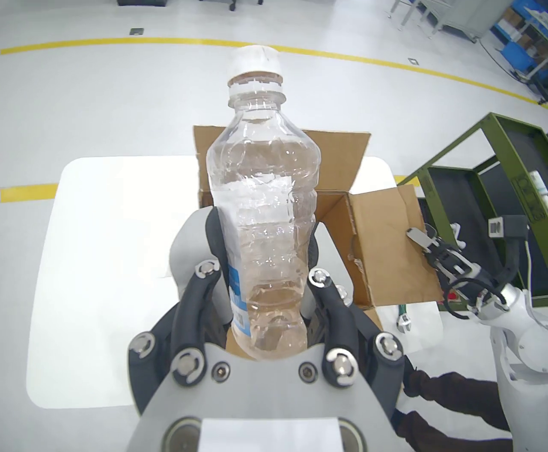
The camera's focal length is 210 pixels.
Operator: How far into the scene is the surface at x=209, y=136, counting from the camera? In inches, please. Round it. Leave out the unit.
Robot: 12
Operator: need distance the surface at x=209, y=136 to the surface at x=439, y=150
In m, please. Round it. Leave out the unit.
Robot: 2.18
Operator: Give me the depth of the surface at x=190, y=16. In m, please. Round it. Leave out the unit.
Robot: 1.81
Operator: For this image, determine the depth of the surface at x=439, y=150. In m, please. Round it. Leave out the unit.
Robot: 1.71
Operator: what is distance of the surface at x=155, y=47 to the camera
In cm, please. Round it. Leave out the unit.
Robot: 158
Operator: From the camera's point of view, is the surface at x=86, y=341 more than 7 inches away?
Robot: Yes
